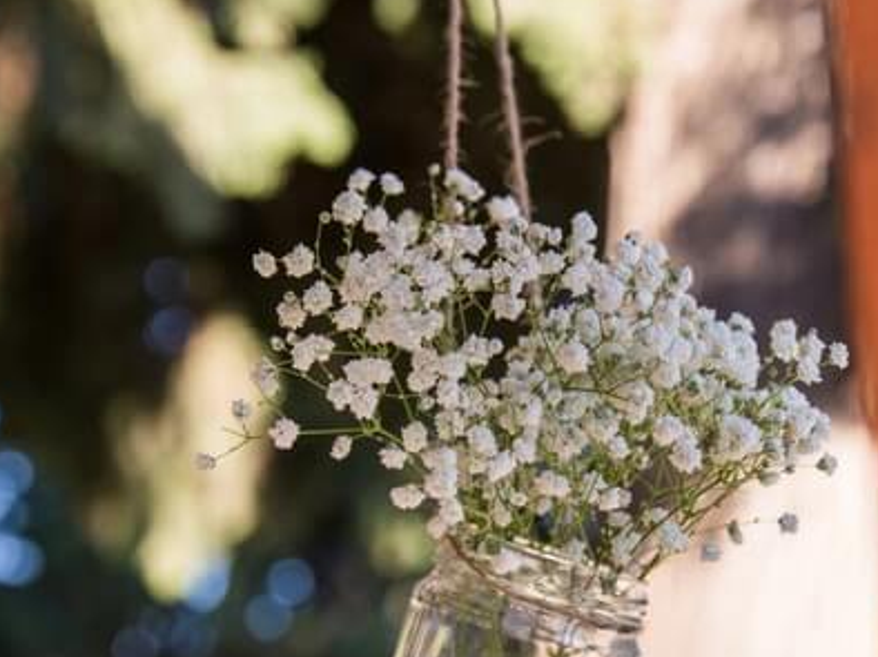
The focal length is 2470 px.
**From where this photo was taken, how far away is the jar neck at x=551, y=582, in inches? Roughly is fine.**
Maybe 27 in.

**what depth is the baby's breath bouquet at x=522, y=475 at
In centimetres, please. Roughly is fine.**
That's 68 cm.

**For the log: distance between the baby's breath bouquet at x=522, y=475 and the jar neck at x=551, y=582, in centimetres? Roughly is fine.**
3 cm

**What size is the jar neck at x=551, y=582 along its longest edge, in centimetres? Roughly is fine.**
Best guess, 6 cm.

